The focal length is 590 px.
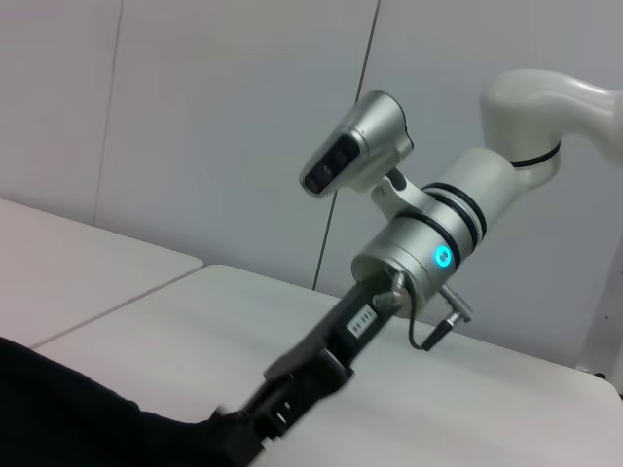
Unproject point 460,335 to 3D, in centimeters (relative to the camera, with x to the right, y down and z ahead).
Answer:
(21.8, 13.7, 83.1)

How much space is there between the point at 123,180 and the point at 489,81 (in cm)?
56.7

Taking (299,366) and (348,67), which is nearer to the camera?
(299,366)

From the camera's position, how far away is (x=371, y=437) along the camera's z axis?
0.520 metres

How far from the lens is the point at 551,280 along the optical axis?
823 millimetres

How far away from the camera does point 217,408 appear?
0.512 metres

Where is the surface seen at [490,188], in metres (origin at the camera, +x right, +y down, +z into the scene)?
(0.150, -0.040, 0.481)

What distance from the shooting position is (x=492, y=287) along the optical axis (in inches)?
33.20

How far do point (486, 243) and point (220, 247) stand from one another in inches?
15.72

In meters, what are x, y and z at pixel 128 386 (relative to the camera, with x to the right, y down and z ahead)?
(-0.153, 0.130, 0.518)

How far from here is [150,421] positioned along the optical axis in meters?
0.430

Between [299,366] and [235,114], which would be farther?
[235,114]

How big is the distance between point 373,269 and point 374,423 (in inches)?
7.09

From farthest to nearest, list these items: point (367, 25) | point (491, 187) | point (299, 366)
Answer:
point (367, 25)
point (491, 187)
point (299, 366)

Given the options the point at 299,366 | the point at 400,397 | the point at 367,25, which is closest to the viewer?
the point at 299,366

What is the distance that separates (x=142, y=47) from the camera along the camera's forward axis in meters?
0.894

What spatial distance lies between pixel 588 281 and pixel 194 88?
2.047 ft

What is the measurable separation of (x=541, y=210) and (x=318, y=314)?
33.4cm

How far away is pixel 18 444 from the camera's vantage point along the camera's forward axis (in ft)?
1.340

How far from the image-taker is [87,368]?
0.531 m

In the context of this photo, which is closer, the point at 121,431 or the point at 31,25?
the point at 121,431

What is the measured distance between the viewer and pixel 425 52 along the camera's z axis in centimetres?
81.3

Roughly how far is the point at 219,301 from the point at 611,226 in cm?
52.7
